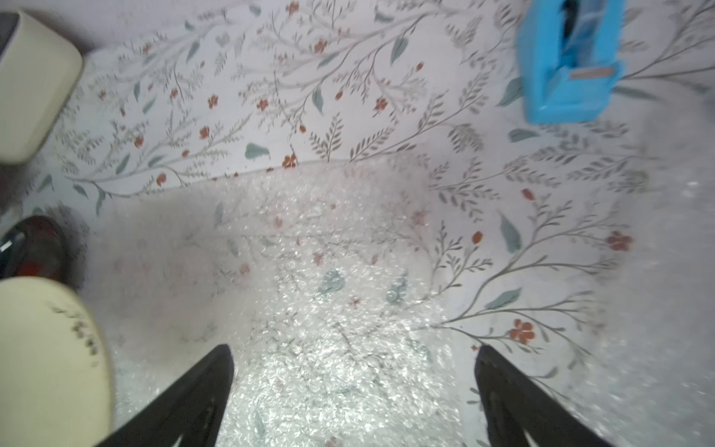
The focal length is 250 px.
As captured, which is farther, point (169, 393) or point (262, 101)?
point (262, 101)

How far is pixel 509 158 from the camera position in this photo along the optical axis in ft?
0.682

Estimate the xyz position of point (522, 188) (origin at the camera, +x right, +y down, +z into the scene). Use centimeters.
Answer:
(13.5, -2.3, 20.1)

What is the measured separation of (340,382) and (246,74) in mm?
332

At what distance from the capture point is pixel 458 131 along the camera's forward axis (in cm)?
22.4

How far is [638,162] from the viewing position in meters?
0.184

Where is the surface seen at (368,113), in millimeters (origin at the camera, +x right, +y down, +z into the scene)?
(14, -99, 252)

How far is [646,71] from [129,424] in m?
0.350

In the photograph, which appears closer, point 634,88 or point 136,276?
point 634,88

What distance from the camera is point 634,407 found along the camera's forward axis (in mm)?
157

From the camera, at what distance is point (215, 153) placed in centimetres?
29.3

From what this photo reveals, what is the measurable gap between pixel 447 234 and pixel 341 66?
20.2 centimetres

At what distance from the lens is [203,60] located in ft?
1.095

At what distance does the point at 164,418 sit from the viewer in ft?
0.208

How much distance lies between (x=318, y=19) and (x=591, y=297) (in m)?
0.363

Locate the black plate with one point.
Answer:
[31,247]

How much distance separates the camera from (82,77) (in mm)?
401

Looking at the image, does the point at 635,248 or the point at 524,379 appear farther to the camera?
the point at 635,248
